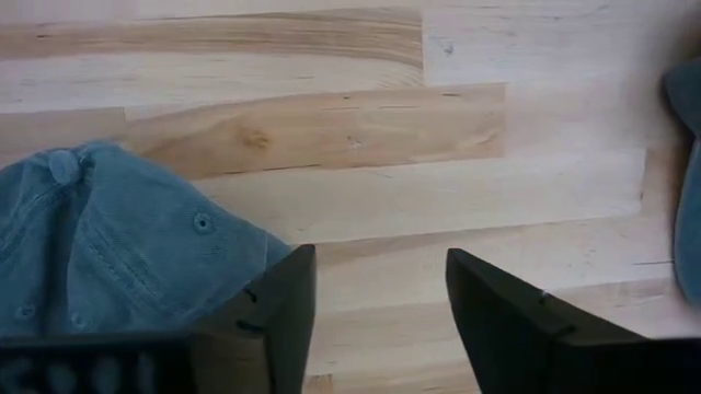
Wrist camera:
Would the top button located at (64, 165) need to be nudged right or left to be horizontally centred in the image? right
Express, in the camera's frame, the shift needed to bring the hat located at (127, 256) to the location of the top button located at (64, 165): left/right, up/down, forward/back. left 3.2 centimetres; up 4.6 centimetres; back 0.1 centimetres
